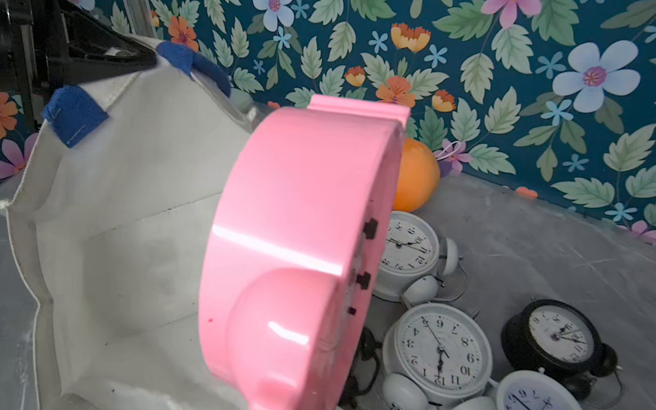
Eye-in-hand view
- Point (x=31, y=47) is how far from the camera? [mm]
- about 221mm
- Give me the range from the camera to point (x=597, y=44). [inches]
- about 20.8in
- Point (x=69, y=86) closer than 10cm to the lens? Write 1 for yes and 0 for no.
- 0
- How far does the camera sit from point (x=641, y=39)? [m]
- about 0.508m
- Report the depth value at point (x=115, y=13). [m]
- about 0.777m
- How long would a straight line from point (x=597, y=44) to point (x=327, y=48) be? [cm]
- about 36.6cm
